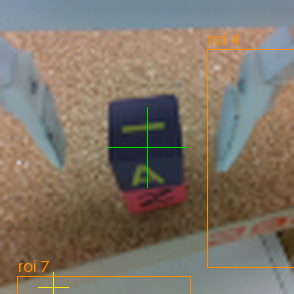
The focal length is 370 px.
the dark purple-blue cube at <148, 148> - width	3.2 centimeters
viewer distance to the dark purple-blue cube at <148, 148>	16.9 centimeters
